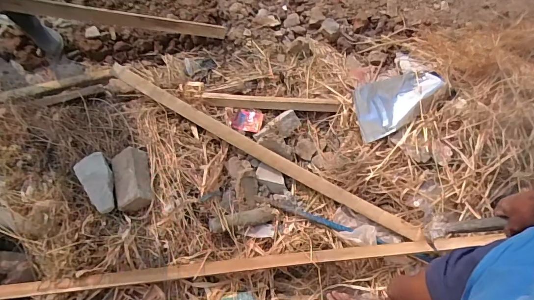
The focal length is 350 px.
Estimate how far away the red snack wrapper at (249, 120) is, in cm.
147.9
